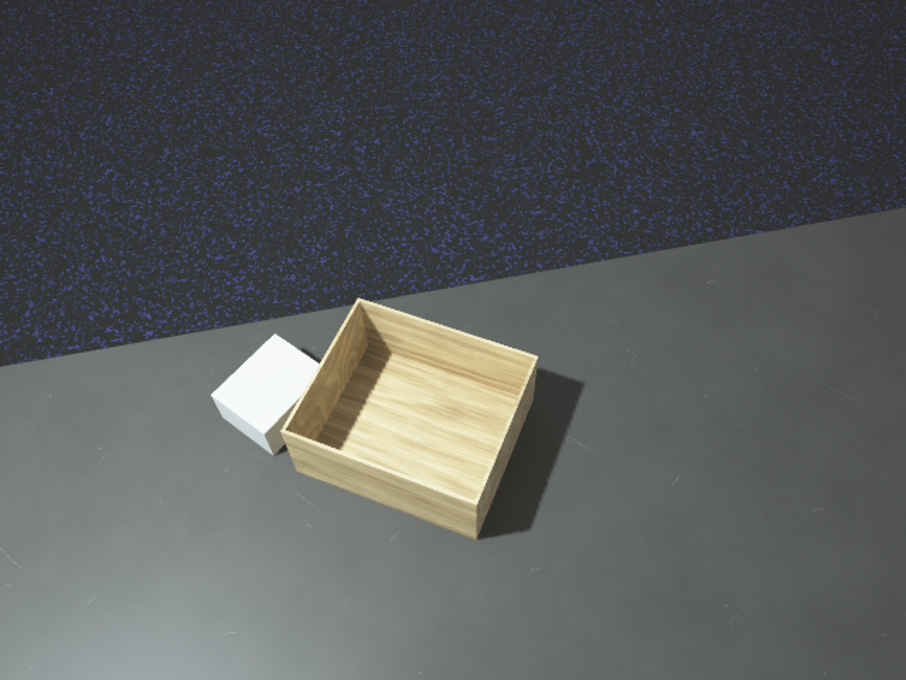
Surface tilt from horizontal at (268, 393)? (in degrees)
Around 0°
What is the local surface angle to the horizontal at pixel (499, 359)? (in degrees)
Around 90°
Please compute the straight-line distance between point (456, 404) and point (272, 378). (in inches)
Around 6 inches
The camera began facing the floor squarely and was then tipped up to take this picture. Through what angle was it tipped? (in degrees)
Around 34°
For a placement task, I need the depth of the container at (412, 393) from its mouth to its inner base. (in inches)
Around 3 inches
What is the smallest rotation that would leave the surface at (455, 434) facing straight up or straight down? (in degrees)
Around 0°
